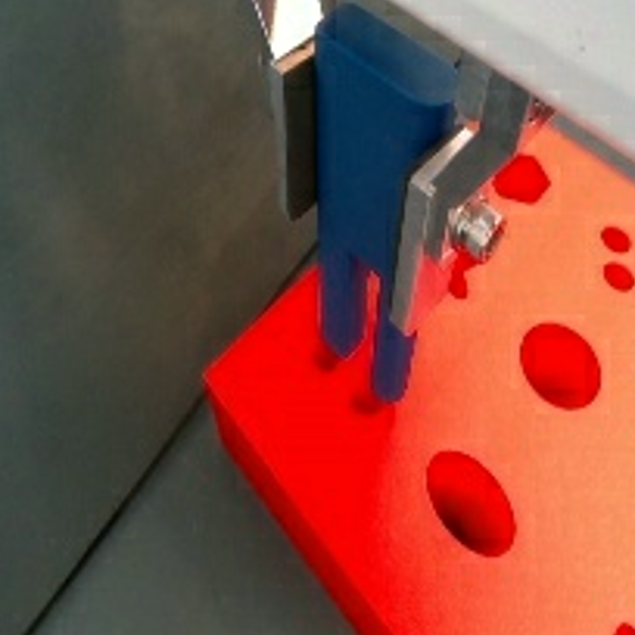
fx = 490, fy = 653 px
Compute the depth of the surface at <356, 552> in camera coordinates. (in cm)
Roughly 17.8 cm.
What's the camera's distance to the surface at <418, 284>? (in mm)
119 mm or so.
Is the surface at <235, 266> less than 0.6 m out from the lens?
yes
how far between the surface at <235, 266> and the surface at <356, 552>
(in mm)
I get 143 mm.
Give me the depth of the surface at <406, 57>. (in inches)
Somewhere near 4.6 in.
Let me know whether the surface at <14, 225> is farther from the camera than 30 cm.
no
